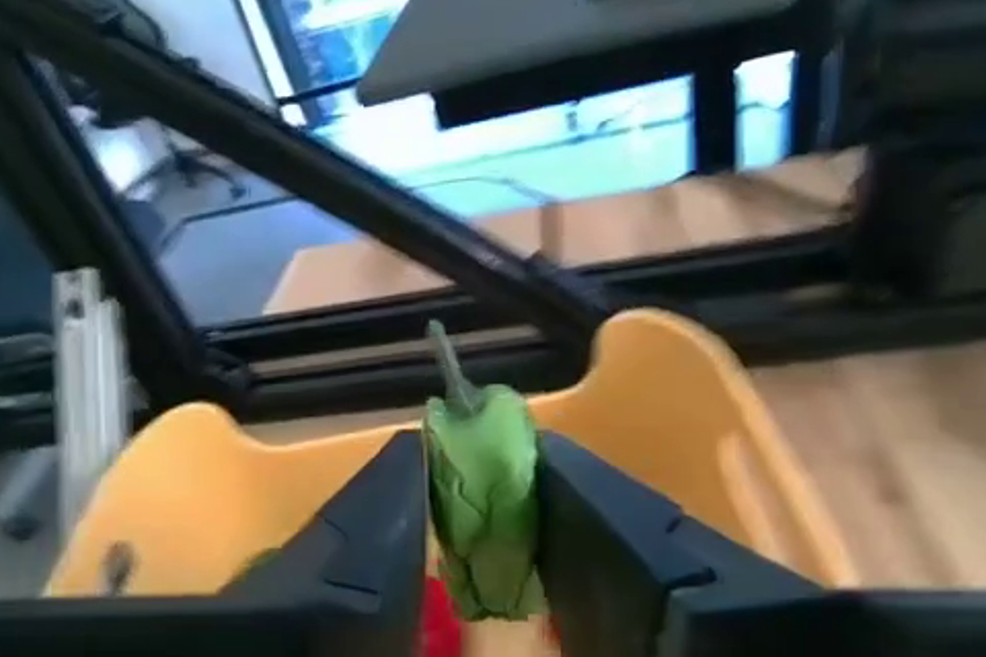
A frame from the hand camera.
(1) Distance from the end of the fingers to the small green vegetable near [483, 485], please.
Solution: 1.4 cm.
